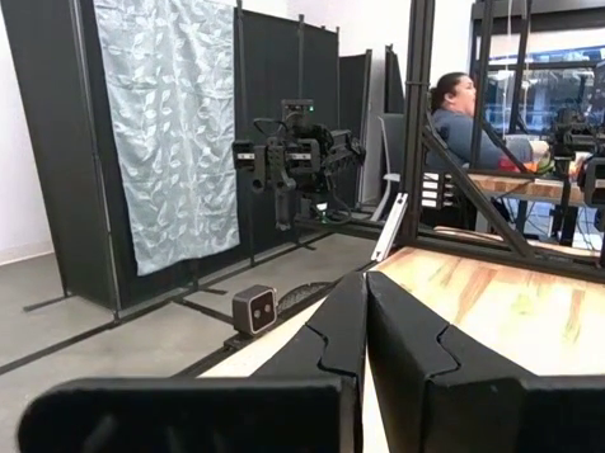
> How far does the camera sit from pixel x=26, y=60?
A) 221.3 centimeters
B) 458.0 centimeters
A)
